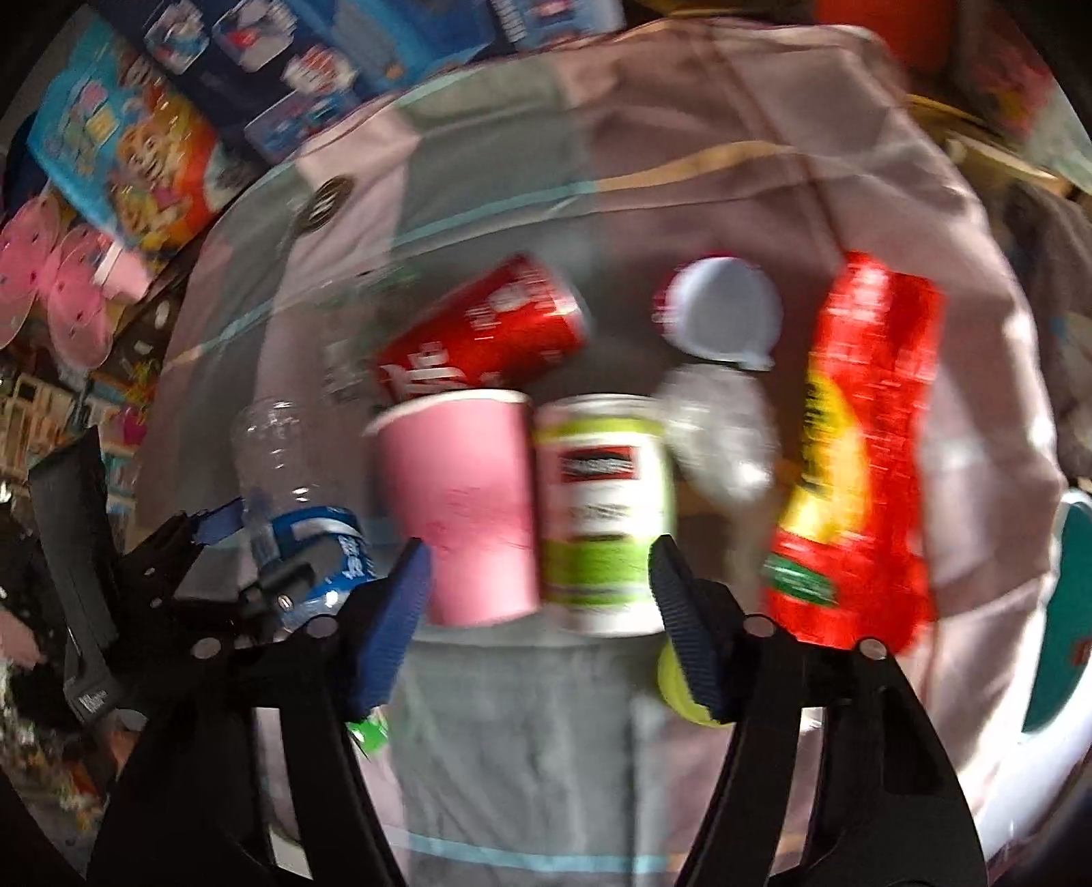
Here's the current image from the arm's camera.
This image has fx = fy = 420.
What's the distance from my viewpoint to the red can?
A. 8.7 cm
B. 23.8 cm
C. 12.1 cm
D. 17.0 cm
=> D.
narrower than 10 cm, the pink paper cup?
A. Yes
B. No
=> A.
What's the distance from my viewpoint to the pink paper cup?
A. 15.0 cm
B. 63.9 cm
C. 7.3 cm
D. 31.0 cm
=> A.
